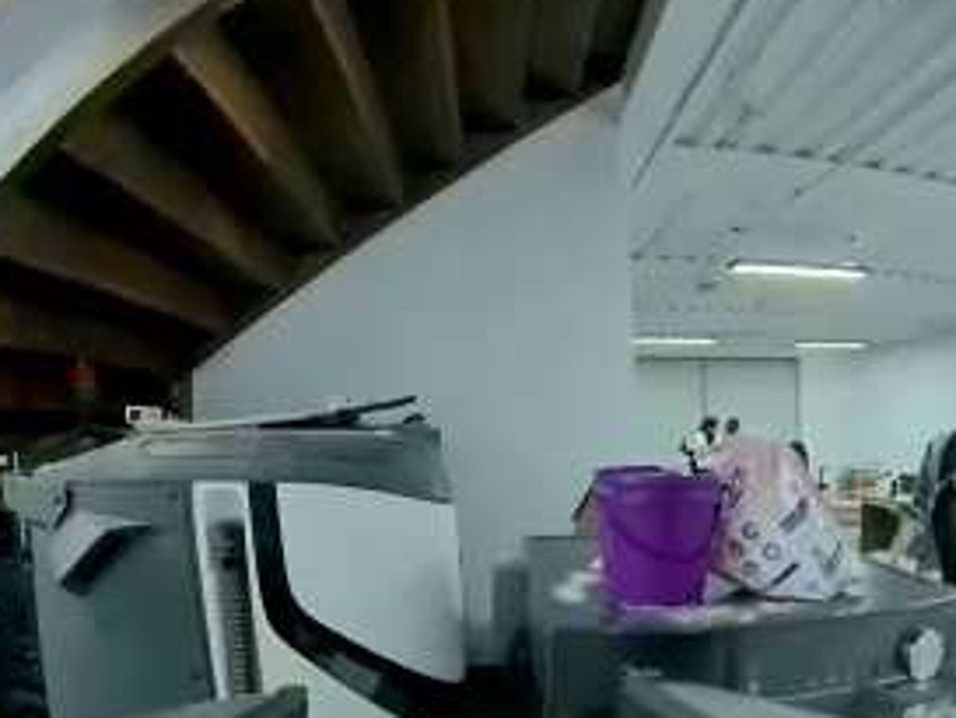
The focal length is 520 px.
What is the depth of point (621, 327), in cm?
203.0
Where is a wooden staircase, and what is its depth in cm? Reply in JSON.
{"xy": [383, 22], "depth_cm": 110.3}
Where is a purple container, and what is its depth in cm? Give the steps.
Location: (656, 520)
Edge pixels: (600, 537), (716, 537)
Apparent size = 716 − 600 = 116 px
True size ≈ 14.7 cm
Distance from the camera = focal length × true size / apparent size = 520 × 14.7 / 116 = 65.9 cm
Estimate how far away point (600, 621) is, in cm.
58.3
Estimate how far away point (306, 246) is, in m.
1.887
